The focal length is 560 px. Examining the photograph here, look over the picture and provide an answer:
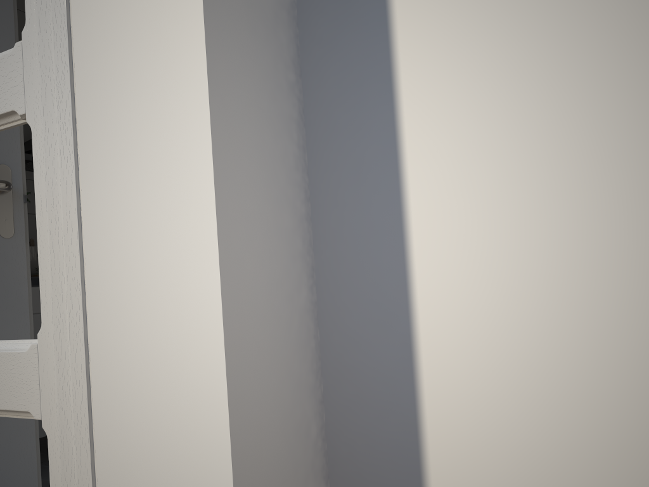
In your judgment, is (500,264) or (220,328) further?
(500,264)

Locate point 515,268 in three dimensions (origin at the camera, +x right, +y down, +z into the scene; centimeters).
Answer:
(22, 0, 65)

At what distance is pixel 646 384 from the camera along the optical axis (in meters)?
0.59

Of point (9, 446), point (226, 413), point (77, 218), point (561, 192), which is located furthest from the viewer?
point (9, 446)

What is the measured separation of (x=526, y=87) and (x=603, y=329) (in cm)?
28

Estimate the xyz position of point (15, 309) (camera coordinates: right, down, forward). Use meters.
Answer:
(-0.91, 0.13, 1.66)

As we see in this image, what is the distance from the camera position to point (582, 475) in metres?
0.62

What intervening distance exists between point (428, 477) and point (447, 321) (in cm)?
20

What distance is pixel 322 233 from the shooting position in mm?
764

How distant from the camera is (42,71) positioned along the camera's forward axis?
0.72 m

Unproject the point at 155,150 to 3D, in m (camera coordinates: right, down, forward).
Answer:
(-0.19, -0.13, 0.62)

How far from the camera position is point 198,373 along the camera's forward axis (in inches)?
23.5

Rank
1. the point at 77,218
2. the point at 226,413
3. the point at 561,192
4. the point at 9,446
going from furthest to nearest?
1. the point at 9,446
2. the point at 77,218
3. the point at 561,192
4. the point at 226,413

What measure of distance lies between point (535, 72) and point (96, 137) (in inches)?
20.3

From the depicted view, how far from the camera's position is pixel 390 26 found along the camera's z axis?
72 cm

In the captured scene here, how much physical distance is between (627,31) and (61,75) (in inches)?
25.7

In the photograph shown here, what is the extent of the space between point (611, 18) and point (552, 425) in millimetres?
448

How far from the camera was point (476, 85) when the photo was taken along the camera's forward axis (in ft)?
2.19

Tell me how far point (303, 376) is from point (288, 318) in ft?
0.26

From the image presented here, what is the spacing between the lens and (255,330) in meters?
0.63

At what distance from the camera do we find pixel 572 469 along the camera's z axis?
2.04ft

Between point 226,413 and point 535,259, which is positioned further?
point 535,259
